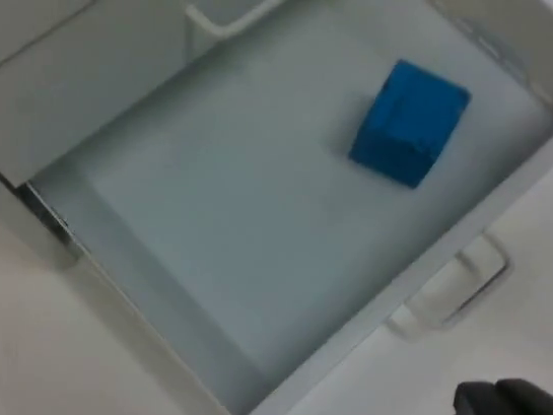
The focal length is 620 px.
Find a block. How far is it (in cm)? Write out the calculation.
Location: (410, 122)
Edges: (382, 174), (436, 75)
Size in the image = sqrt((436 - 382)^2 + (174 - 75)^2) = 113 px
True size ≈ 6.7 cm
Depth = focal length * true size / size in the image = 620 * 6.7 / 113 = 36.8 cm
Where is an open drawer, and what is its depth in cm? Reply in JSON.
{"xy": [256, 263], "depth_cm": 40.2}
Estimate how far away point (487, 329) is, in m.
0.371
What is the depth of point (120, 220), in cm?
41.1
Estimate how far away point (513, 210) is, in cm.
39.8
